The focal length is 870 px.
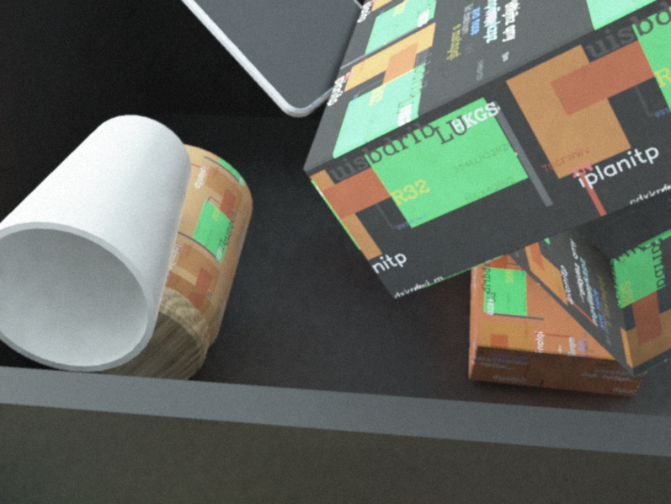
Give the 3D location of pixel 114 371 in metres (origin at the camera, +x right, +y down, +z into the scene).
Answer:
(-0.110, 0.060, 0.433)

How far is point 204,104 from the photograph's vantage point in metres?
0.680

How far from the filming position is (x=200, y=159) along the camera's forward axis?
1.496 feet

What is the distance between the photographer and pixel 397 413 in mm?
257

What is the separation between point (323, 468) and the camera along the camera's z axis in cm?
27.4

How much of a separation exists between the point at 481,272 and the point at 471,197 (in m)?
0.263

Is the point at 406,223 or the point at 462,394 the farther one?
the point at 462,394

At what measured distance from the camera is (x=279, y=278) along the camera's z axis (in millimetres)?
574

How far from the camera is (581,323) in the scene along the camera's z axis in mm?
439

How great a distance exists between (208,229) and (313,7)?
13.7cm

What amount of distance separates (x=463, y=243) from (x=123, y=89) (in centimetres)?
41.2

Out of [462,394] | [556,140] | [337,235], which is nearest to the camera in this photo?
[556,140]

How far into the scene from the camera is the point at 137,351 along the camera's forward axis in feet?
1.104

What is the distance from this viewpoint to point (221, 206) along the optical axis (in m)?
0.447

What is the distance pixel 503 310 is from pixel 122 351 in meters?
0.237

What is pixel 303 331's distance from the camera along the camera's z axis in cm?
54.5

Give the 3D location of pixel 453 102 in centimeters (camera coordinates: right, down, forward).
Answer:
(3.3, -4.1, 23.9)

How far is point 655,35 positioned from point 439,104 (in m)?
0.058

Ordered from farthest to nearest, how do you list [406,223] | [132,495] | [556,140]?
1. [132,495]
2. [406,223]
3. [556,140]

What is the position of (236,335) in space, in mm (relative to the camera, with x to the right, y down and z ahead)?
(-62, 53, 546)

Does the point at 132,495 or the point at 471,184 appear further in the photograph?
the point at 132,495

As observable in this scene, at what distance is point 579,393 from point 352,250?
0.575 feet

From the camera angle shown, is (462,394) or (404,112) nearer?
(404,112)
